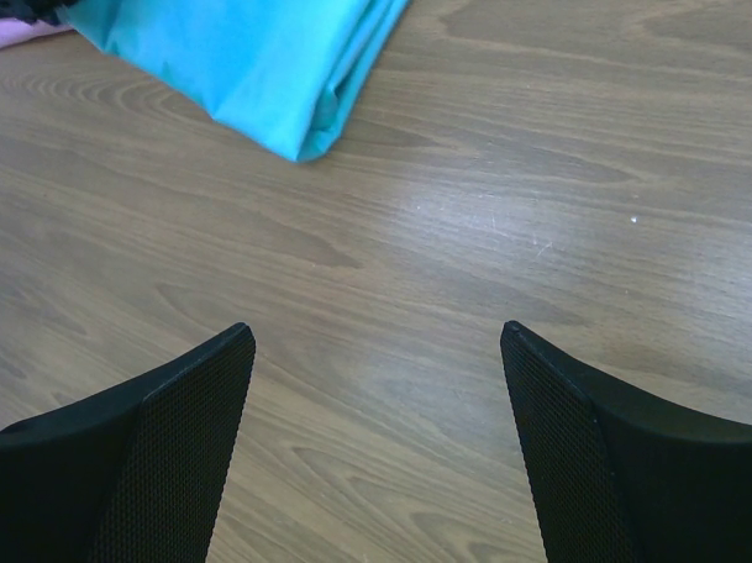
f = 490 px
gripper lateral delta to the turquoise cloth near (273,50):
6.6 centimeters left
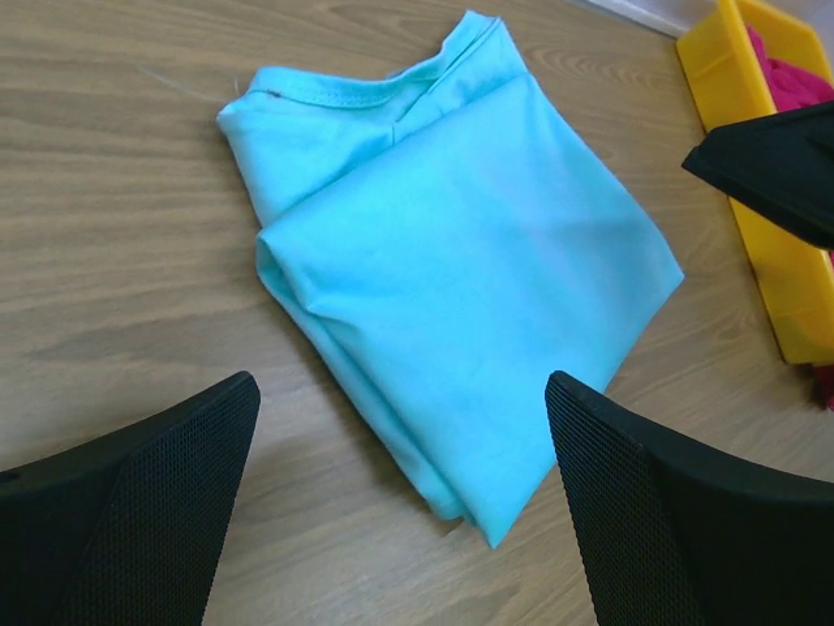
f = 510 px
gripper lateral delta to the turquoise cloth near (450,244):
2.2 centimeters right
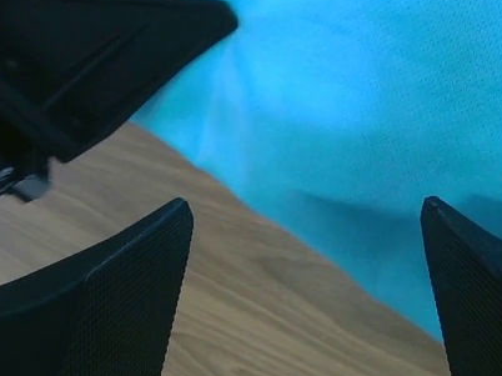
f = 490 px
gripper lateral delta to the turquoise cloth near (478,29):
5.7 centimeters right
